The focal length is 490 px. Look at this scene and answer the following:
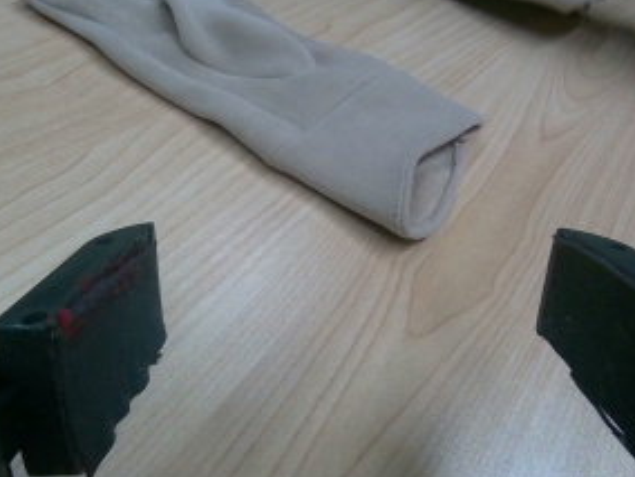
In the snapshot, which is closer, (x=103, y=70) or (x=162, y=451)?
(x=162, y=451)

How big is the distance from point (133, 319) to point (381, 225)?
0.339 feet

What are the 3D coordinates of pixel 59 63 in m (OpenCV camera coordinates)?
(-0.115, -0.078, 0.213)

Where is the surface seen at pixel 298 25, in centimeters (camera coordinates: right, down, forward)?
(-1.0, -11.6, 26.3)

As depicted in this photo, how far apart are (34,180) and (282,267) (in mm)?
92

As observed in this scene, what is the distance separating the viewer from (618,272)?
0.256 ft

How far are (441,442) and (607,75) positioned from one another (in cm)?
24.0

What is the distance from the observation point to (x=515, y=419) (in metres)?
0.127

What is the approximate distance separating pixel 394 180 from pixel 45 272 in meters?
0.114

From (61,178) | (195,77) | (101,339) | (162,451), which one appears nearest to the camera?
(101,339)

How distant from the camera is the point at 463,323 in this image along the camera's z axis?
5.72 inches

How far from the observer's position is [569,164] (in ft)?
0.678

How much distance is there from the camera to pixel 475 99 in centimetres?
23.3

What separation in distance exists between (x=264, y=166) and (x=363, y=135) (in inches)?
1.63

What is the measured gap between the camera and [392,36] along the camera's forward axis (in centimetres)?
26.8

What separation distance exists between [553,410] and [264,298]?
0.084m

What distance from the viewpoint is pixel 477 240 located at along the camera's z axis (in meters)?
0.170

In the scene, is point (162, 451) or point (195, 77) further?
point (195, 77)

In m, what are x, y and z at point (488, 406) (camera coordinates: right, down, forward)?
(0.045, 0.044, 0.128)

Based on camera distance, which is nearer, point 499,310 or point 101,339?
point 101,339

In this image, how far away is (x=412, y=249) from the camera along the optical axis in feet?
0.536

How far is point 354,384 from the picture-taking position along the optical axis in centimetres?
12.8

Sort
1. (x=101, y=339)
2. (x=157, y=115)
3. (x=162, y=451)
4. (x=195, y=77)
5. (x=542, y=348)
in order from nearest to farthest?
1. (x=101, y=339)
2. (x=162, y=451)
3. (x=542, y=348)
4. (x=157, y=115)
5. (x=195, y=77)
